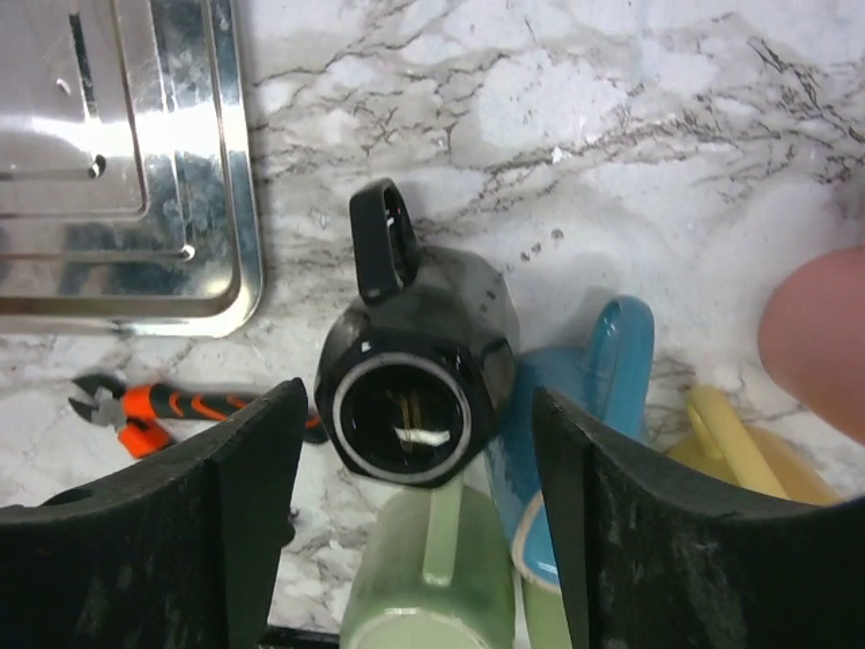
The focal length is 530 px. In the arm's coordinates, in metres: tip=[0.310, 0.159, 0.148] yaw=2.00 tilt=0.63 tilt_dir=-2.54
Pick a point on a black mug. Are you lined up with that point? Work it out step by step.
Black mug: at (419, 357)
Going straight down, the gripper lands at: (427, 372)
Offset right in the picture ~ -0.002 m
Offset up in the picture ~ 0.004 m
Picture right, in the arm's axes = (cos(yaw), sin(yaw)) = (cos(2.00), sin(2.00)) = (-0.416, 0.909)
Picture up, in the arm's axes = (-sin(yaw), cos(yaw)) = (-0.909, -0.416)
Move = offset right * picture right + offset up * picture up = -0.002 * (-0.416, 0.909) + 0.004 * (-0.909, -0.416) = (-0.003, -0.003) m
Target = tip + move = (0.310, 0.159) + (-0.003, -0.003) = (0.307, 0.156) m
Length of the move = sqrt((-0.003)**2 + (-0.003)**2) = 0.004 m
Lined up (within 0.02 m)? 0.004 < 0.02, so yes
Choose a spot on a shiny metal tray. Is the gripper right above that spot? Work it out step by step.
Shiny metal tray: at (130, 226)
Going straight down, the gripper lands at: (427, 372)
Offset right in the picture ~ -0.179 m
Offset up in the picture ~ 0.040 m
Picture right, in the arm's axes = (cos(yaw), sin(yaw)) = (cos(2.00), sin(2.00)) = (-0.416, 0.909)
Picture up, in the arm's axes = (-sin(yaw), cos(yaw)) = (-0.909, -0.416)
Move = offset right * picture right + offset up * picture up = -0.179 * (-0.416, 0.909) + 0.040 * (-0.909, -0.416) = (0.038, -0.179) m
Target = tip + move = (0.310, 0.159) + (0.038, -0.179) = (0.348, -0.020) m
Length of the move = sqrt(0.038**2 + (-0.179)**2) = 0.183 m
Lined up (within 0.02 m)? 0.183 >= 0.02, so no
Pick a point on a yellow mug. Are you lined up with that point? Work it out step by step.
Yellow mug: at (737, 453)
Going straight down, the gripper lands at: (427, 372)
Offset right in the picture ~ 0.123 m
Offset up in the picture ~ -0.052 m
Picture right, in the arm's axes = (cos(yaw), sin(yaw)) = (cos(2.00), sin(2.00)) = (-0.416, 0.909)
Picture up, in the arm's axes = (-sin(yaw), cos(yaw)) = (-0.909, -0.416)
Move = offset right * picture right + offset up * picture up = 0.123 * (-0.416, 0.909) + (-0.052) * (-0.909, -0.416) = (-0.004, 0.133) m
Target = tip + move = (0.310, 0.159) + (-0.004, 0.133) = (0.306, 0.292) m
Length of the move = sqrt((-0.004)**2 + 0.133**2) = 0.133 m
Lined up (within 0.02 m)? 0.133 >= 0.02, so no
